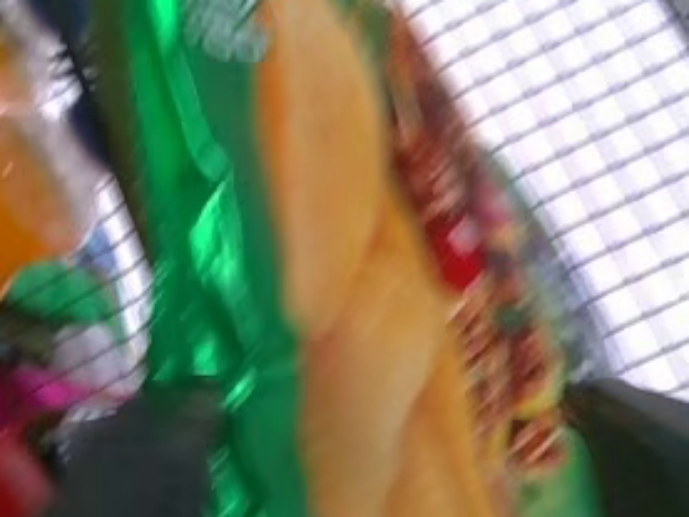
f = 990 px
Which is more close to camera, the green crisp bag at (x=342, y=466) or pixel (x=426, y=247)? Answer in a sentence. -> It looks like the green crisp bag at (x=342, y=466) is nearer.
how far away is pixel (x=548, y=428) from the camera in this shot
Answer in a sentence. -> It's roughly 17.3 cm from the lens.
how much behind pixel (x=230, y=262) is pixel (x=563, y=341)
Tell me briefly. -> 7.9 cm.
